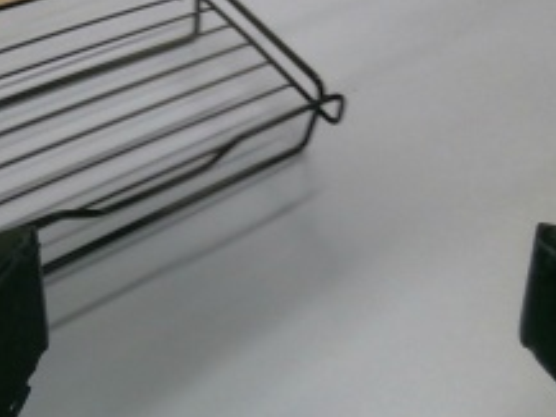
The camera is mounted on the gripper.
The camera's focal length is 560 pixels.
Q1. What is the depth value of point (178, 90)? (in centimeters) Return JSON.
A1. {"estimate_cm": 31.2}

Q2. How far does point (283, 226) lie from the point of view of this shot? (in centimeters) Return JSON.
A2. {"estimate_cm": 26.6}

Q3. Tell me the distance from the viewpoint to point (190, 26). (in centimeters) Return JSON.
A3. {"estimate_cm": 34.7}

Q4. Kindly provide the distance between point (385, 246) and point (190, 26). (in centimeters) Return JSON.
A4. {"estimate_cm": 18.7}

